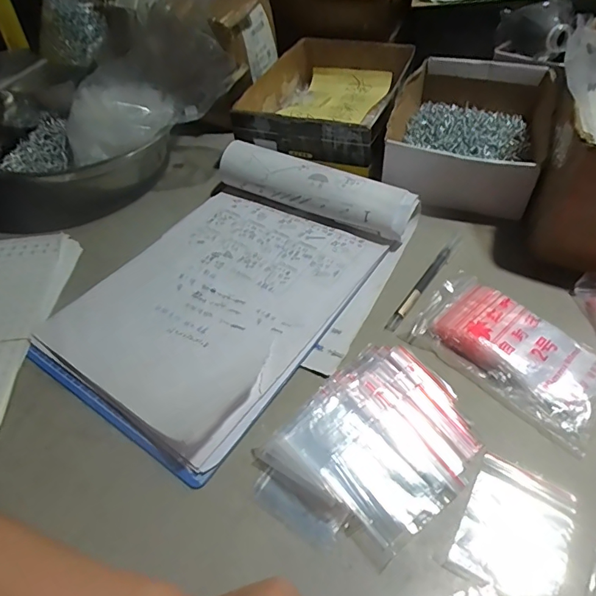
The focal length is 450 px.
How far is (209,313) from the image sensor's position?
1.337ft

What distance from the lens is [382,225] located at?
44.0cm

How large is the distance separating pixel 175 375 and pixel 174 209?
24.6 centimetres

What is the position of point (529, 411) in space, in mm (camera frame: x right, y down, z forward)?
(168, 83, 328)

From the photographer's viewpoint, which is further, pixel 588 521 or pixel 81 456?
pixel 81 456

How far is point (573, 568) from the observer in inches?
10.32

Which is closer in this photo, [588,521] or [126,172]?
[588,521]

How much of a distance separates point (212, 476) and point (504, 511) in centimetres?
19.2

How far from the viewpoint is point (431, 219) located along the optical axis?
1.555 feet

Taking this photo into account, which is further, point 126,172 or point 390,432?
point 126,172

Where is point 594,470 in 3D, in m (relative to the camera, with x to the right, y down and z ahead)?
(0.197, 0.114, 0.299)

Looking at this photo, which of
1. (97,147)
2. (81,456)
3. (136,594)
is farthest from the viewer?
(97,147)

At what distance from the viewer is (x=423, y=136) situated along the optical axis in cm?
57.7

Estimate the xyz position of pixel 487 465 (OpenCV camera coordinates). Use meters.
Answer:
(0.128, 0.114, 0.304)

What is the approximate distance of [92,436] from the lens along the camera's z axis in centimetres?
34.5

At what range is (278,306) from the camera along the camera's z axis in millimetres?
407

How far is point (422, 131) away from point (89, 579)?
1.877 ft

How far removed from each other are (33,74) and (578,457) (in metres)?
0.99

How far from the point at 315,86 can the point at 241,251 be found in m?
0.37

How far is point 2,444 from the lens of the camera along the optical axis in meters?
0.35

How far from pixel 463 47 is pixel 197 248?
47.5 cm

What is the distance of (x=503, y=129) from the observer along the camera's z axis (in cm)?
57.0

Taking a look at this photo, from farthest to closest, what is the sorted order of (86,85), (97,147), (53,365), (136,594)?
(86,85)
(97,147)
(53,365)
(136,594)
